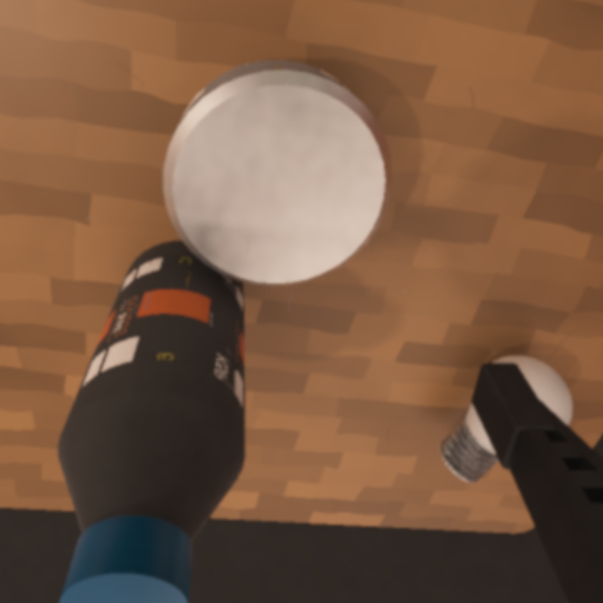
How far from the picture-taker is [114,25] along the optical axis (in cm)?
15.4

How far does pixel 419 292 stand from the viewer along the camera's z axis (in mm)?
242

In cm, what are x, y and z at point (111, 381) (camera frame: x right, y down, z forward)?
(-5.7, 2.3, 14.0)

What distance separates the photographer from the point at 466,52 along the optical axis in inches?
6.89

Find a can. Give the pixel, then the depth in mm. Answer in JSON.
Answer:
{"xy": [277, 175], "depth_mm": 160}

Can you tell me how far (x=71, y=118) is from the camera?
0.171 m

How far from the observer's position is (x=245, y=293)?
23.0cm

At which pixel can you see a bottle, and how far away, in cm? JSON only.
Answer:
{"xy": [153, 443], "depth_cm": 13.1}

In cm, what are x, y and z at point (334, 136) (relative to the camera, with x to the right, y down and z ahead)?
(1.1, -5.7, 15.4)

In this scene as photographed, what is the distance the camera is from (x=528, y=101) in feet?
0.622

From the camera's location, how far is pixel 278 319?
0.794 ft

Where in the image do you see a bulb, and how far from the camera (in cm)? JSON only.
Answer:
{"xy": [471, 438], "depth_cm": 27.0}

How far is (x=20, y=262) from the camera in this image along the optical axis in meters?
0.206
